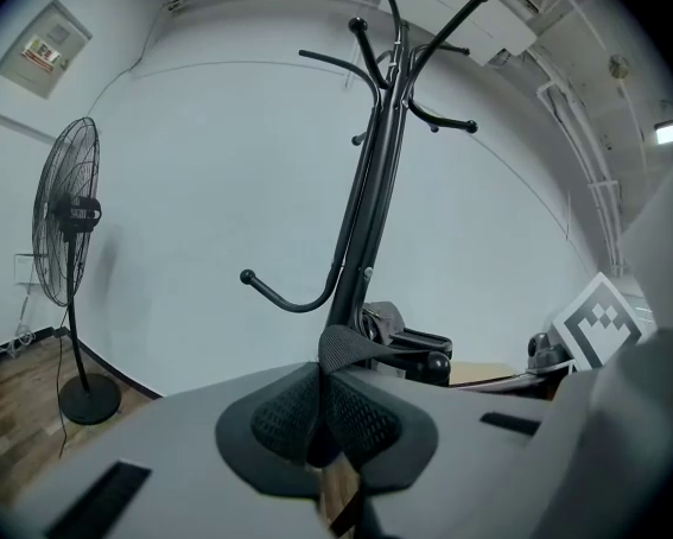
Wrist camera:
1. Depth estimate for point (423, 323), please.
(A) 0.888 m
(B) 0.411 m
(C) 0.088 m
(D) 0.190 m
(A)
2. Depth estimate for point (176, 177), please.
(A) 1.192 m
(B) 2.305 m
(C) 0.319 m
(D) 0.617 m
(D)
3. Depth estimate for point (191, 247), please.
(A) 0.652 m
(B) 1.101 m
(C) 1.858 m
(A)
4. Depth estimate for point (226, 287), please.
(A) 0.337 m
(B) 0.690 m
(B)
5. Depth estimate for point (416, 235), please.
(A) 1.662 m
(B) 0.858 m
(B)
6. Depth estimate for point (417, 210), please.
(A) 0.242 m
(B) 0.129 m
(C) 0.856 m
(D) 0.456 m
(C)
